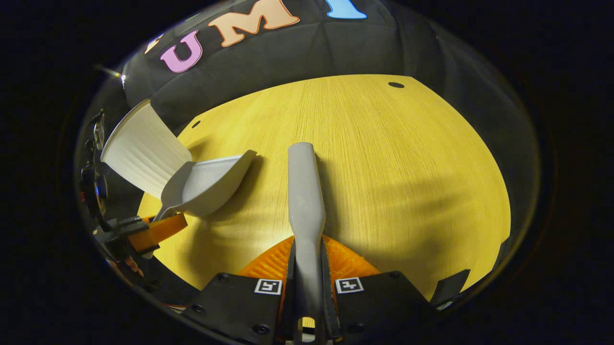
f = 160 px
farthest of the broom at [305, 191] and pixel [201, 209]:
pixel [201, 209]
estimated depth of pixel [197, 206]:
16.4 centimeters
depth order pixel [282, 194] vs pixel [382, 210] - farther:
pixel [282, 194]
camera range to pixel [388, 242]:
14.1 centimeters
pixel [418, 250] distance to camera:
12.4 centimeters
